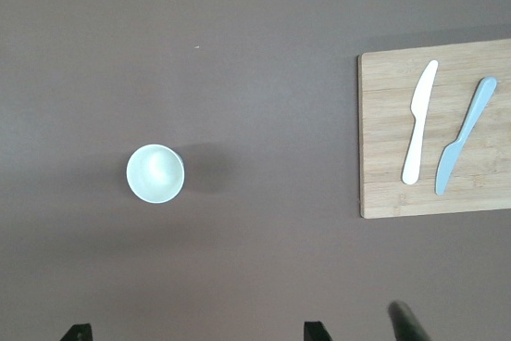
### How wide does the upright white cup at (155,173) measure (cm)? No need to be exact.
8

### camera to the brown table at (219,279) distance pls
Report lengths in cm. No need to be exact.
58

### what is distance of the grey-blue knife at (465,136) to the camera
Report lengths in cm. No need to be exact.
51

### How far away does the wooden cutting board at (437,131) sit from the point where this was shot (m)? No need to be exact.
0.51

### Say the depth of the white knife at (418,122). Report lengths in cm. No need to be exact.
51

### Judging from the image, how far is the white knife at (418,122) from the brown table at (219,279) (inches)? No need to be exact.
15

